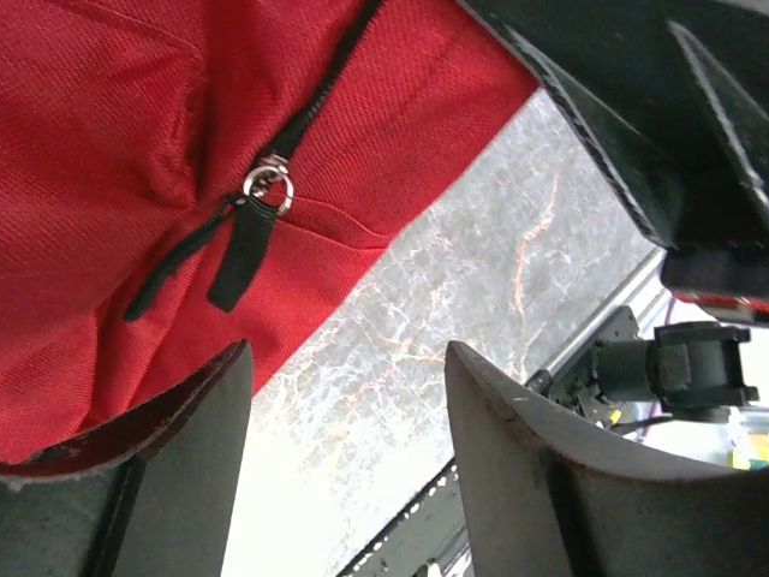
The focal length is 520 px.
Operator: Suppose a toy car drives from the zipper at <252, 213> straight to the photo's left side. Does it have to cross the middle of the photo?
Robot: no
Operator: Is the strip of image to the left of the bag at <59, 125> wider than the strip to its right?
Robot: no
